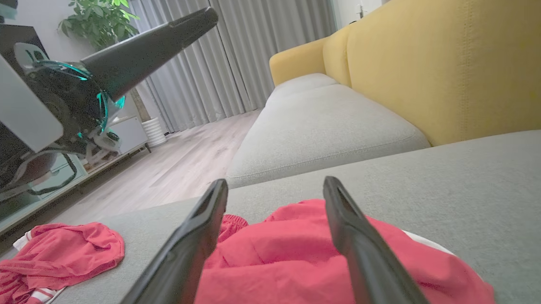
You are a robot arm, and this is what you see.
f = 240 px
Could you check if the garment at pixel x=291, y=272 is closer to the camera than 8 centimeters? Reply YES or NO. NO
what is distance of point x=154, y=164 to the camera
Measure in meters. 2.413 meters
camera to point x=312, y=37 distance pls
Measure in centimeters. 341.6 centimeters
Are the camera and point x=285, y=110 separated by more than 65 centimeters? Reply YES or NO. YES
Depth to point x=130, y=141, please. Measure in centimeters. 273.6 centimeters
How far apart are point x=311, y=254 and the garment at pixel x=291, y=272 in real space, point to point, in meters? 0.029 meters
